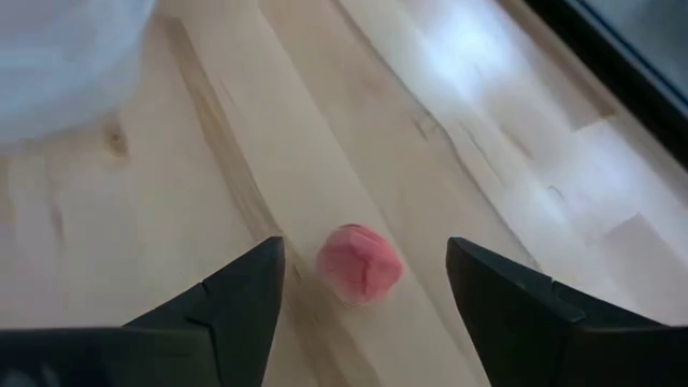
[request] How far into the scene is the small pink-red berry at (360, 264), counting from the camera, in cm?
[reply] Approx. 12.0 centimetres.
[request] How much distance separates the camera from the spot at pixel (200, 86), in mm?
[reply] Approx. 172 millimetres.
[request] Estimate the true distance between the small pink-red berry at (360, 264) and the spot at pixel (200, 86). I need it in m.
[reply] Approx. 0.120 metres.
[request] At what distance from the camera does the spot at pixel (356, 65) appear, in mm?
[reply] Approx. 195 millimetres.
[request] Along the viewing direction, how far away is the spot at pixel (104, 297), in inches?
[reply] Approx. 4.9 inches.
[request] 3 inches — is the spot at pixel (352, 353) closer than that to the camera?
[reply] No.
